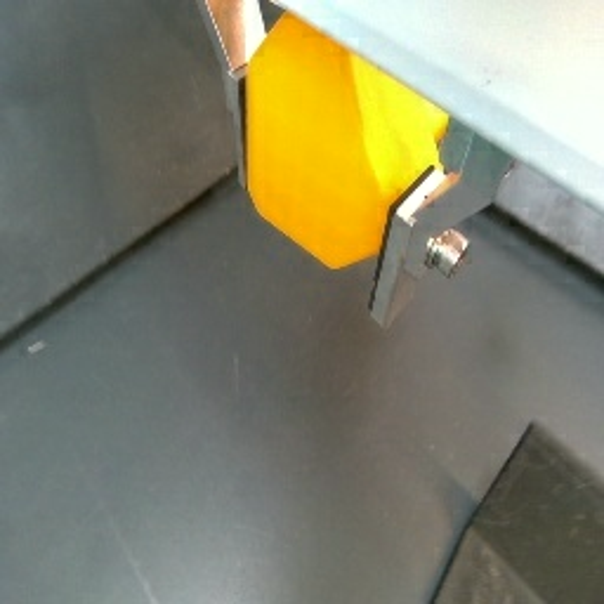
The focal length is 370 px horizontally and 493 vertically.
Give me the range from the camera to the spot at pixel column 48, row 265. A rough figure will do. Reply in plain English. Seen from the camera, the spot at pixel column 48, row 265 lies at a depth of 20 cm.
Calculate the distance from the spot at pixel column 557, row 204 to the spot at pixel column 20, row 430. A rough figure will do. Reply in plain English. The real-world distance between the spot at pixel column 557, row 204 and the spot at pixel column 20, row 430 is approximately 31 cm.
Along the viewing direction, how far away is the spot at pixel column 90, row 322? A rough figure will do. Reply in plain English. In camera coordinates, the spot at pixel column 90, row 322 has a depth of 20 cm.
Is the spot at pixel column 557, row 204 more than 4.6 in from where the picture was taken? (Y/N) Y
